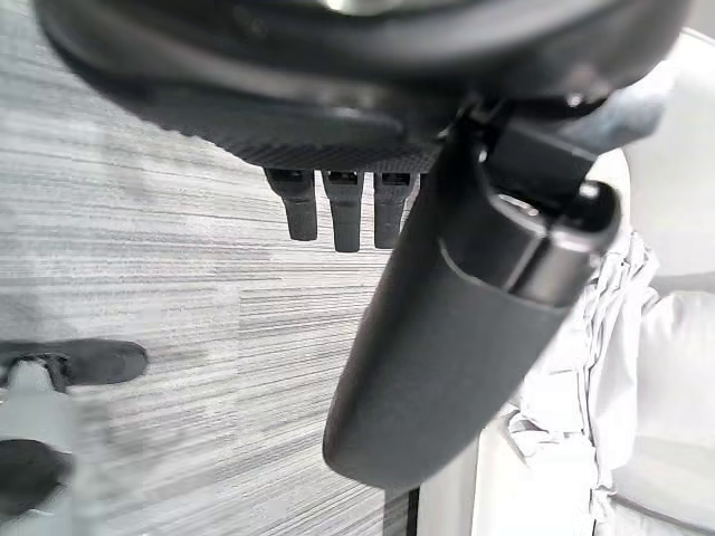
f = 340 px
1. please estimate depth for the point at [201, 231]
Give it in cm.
60.8 centimetres
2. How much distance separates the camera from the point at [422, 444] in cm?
7.5 centimetres
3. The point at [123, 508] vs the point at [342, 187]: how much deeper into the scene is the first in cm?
44.1 centimetres
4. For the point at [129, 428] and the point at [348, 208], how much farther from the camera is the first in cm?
41.7 centimetres
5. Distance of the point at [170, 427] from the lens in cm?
60.6 centimetres
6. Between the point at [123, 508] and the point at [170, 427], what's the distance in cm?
14.5 centimetres
